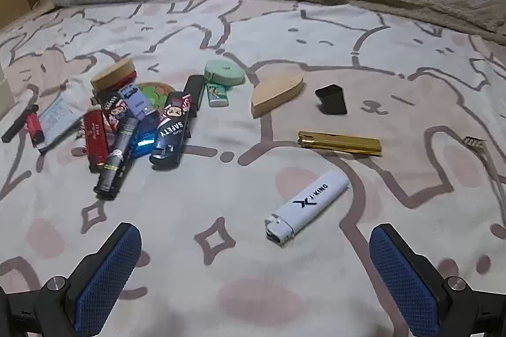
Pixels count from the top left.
### Vertical direction only, in the image: which way is the yellow lighter seen at (316, 140) from the white lighter seen at (287, 221), up or down?
Up.

### The white lighter seen at (287, 221) narrower than 10 mm? Return a boolean.
False

